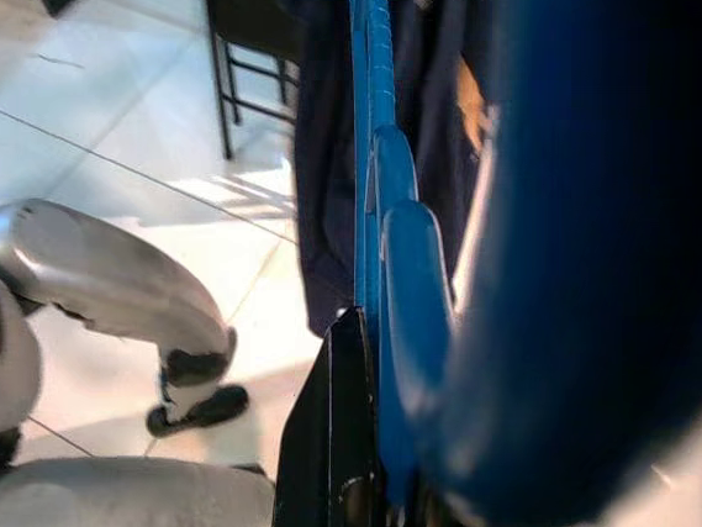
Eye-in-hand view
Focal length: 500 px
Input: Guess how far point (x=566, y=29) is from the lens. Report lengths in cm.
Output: Roughly 7.1 cm.
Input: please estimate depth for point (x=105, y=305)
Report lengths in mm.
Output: That's 439 mm.
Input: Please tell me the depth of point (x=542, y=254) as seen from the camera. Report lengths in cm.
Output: I'd estimate 7.4 cm.
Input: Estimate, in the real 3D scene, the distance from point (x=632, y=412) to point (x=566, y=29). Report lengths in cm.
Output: Estimated: 5.7 cm.
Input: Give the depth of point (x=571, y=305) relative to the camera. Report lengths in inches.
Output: 2.9 in or so.
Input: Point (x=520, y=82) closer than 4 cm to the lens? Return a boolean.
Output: false
